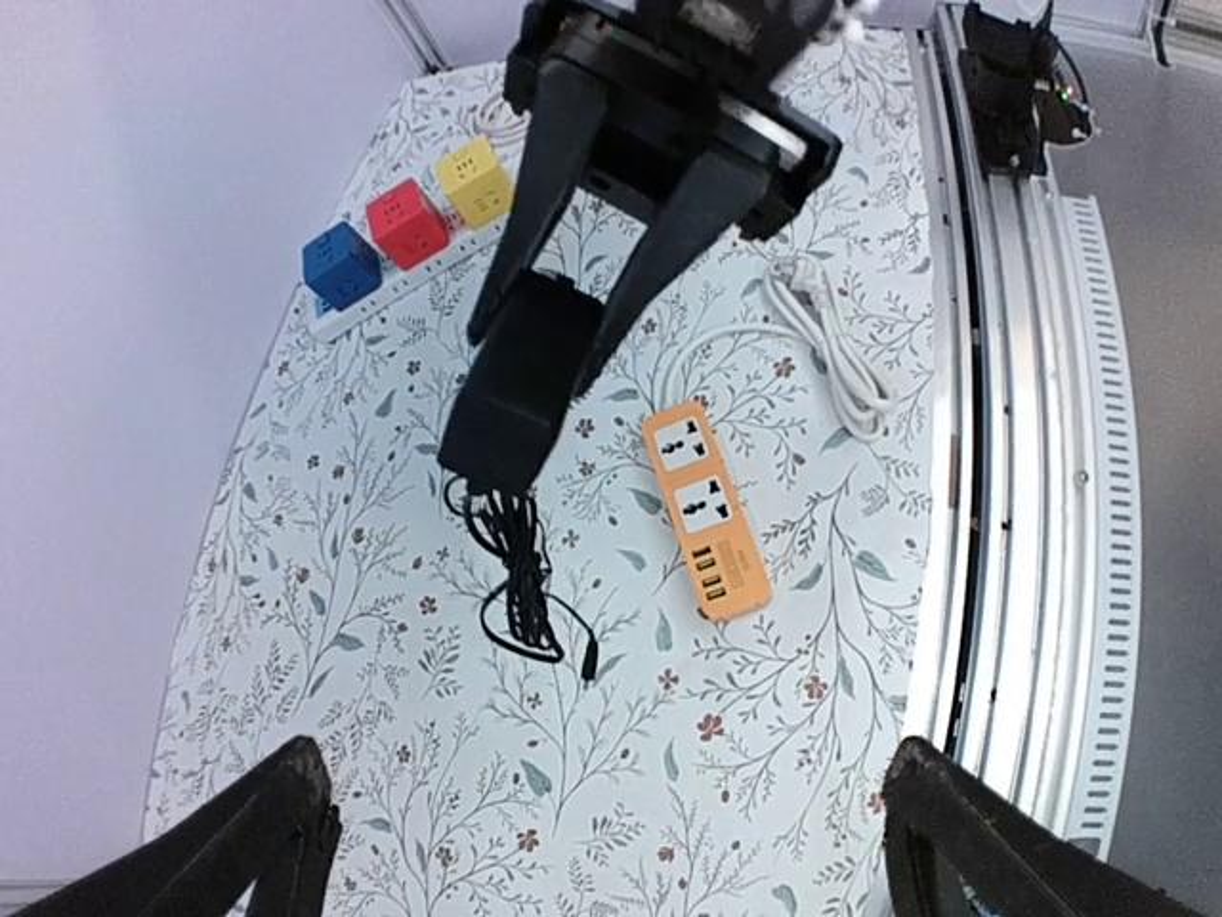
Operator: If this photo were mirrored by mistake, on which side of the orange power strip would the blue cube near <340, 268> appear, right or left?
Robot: Right
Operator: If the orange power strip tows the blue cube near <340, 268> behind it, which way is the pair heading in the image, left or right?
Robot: Right
